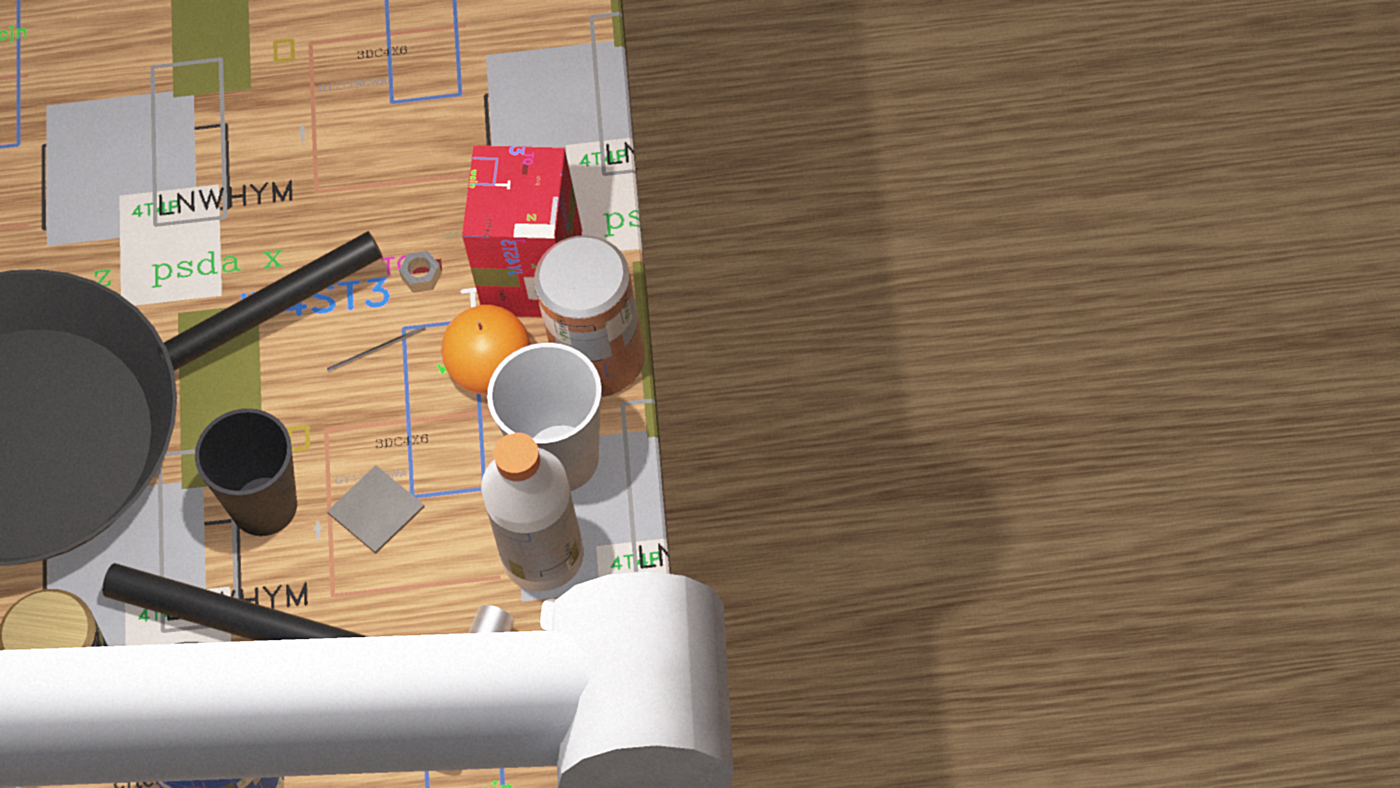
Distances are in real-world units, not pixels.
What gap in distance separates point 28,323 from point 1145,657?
1090mm

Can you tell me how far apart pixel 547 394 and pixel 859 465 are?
0.846 m

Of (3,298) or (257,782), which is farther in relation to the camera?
(3,298)

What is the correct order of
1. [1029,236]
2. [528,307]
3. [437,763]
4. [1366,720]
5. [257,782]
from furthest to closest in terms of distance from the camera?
[1029,236] → [1366,720] → [528,307] → [257,782] → [437,763]

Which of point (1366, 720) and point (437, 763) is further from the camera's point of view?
point (1366, 720)

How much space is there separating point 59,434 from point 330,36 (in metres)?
0.380

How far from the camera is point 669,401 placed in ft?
12.418

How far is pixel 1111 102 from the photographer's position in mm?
3898

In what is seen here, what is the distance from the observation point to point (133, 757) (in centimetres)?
242.4

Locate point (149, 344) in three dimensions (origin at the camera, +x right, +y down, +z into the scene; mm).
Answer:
(-394, -35, 2987)

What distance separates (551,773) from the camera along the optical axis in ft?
9.311

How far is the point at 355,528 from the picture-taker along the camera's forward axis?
293.7 cm

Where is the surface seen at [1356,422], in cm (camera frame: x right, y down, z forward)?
(58.4, 2.5, 371.5)

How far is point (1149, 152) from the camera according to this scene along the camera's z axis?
3.869 meters

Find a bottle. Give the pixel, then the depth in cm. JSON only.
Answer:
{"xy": [532, 514], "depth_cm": 281.0}

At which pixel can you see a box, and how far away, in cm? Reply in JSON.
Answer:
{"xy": [516, 220], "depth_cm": 291.8}

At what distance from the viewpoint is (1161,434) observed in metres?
3.726

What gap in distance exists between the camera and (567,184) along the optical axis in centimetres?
296.2

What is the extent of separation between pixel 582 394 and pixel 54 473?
38.8cm
